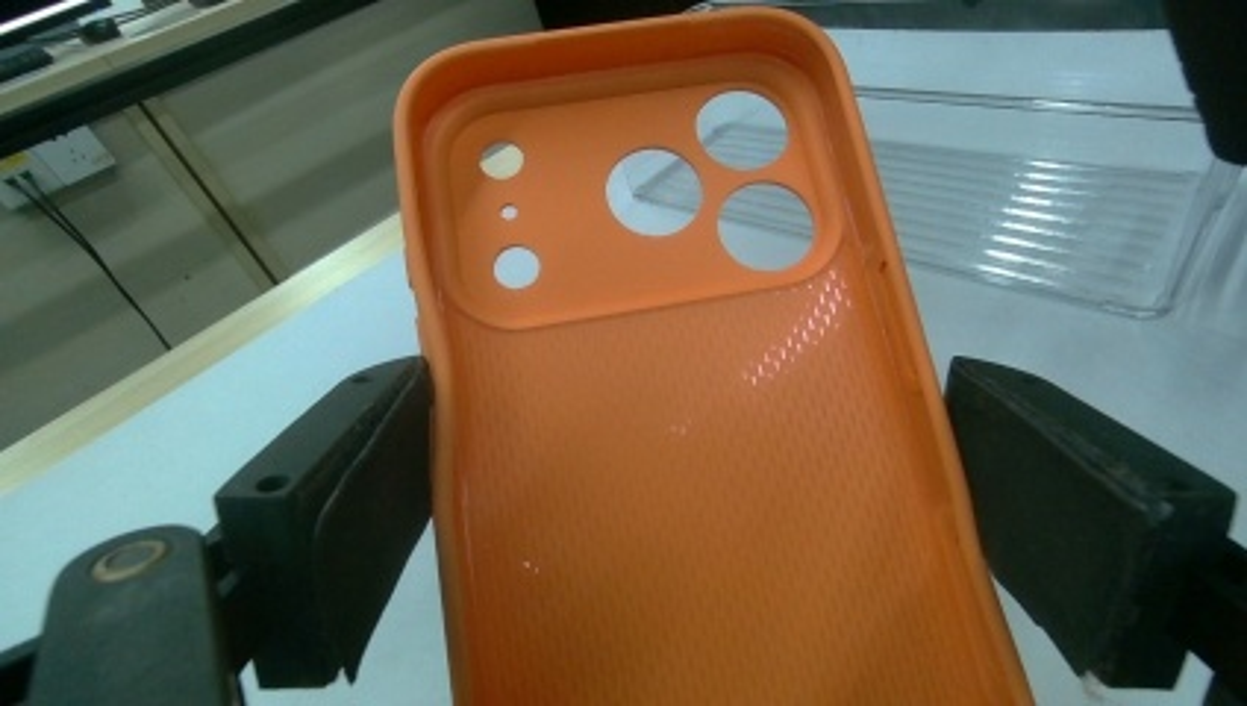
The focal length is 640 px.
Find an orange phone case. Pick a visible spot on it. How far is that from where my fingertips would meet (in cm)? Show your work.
Where the fingertips would meet: at (678, 395), depth ≈ 11.4 cm
Orange phone case: at (692, 442), depth ≈ 9.1 cm
Ahead = object depth - fingertip depth = 9.1 - 11.4 = -2.3 cm
Right of the fingertips ≈ 0.0 cm
Down from the fingertips ≈ 0.5 cm
Total distance = sqrt(ahead^2 + right^2 + down^2) = sqrt((-2.3)^2 + 0.0^2 + 0.5^2) = 2.4 cm
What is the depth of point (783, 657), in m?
0.084
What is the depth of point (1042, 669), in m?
0.145
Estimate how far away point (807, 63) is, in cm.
10.2
